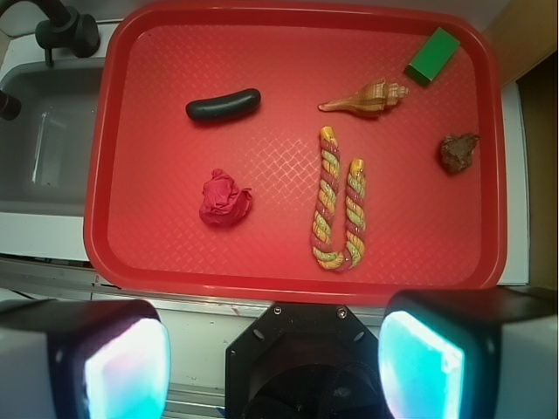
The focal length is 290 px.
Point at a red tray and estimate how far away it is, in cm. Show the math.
Location: (288, 278)
Opposite edges: (94, 139), (504, 164)
Size in the image = sqrt((504 - 94)**2 + (164 - 139)**2) = 411 px
Real size ~ 40.9 cm
Depth = focal length * real size / size in the image = 290 * 40.9 / 411 = 28.9 cm
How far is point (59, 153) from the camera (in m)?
0.301
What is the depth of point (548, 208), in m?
0.258
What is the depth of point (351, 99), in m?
0.282
